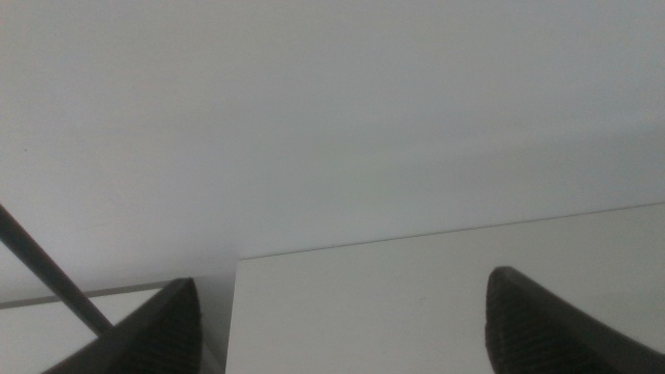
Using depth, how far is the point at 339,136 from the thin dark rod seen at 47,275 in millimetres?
361
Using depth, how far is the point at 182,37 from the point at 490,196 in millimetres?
485
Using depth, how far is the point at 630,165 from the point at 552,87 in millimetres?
213
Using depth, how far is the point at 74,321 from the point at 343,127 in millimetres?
558
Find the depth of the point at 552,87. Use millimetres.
579
